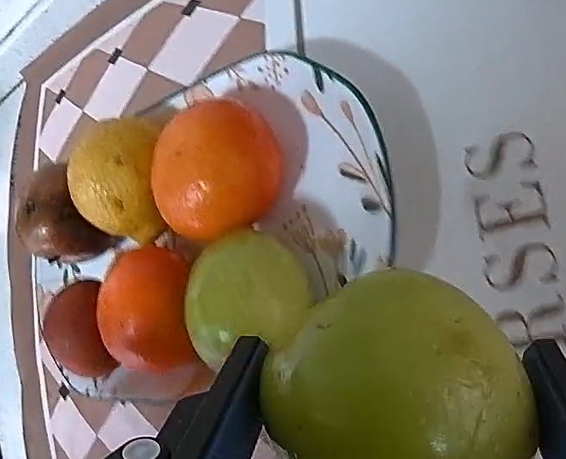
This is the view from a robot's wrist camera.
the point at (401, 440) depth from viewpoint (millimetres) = 81
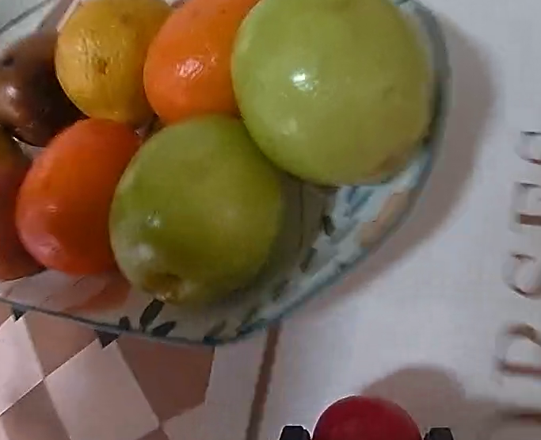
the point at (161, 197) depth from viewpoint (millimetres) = 135
